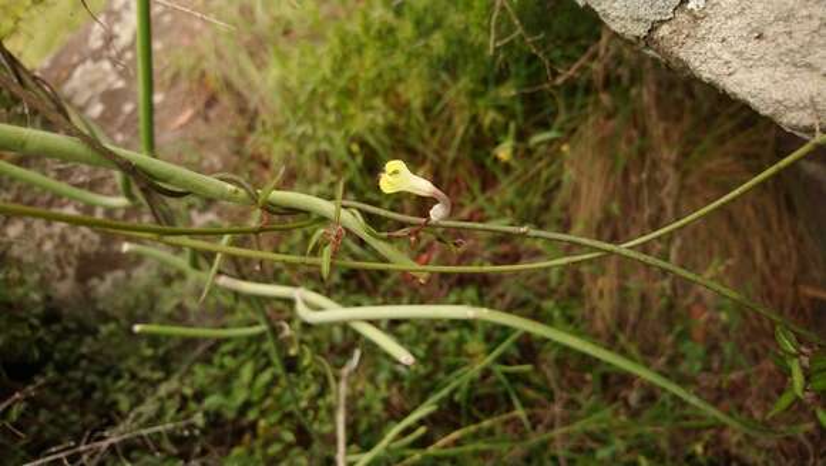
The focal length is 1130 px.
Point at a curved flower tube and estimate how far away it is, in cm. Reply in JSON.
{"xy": [413, 185], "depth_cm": 33.8}
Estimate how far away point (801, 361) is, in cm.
39.8
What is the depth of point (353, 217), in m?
0.368
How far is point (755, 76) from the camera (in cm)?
35.2
